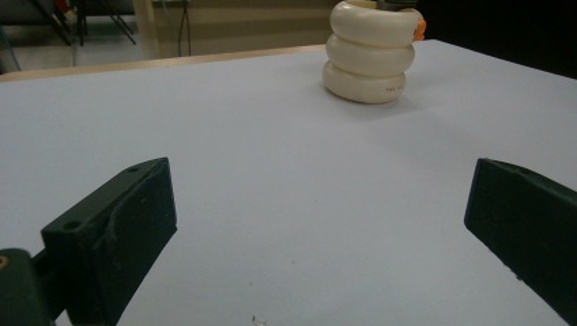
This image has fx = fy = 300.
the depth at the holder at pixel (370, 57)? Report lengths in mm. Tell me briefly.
The holder at pixel (370, 57) sits 315 mm from the camera.

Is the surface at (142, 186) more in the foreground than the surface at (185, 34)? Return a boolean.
True

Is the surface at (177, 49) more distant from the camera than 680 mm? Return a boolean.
True

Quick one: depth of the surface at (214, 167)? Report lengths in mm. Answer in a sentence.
The camera's distance to the surface at (214, 167) comes out to 229 mm.

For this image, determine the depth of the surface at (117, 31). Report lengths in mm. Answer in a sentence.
The surface at (117, 31) lies at roughly 3103 mm from the camera.

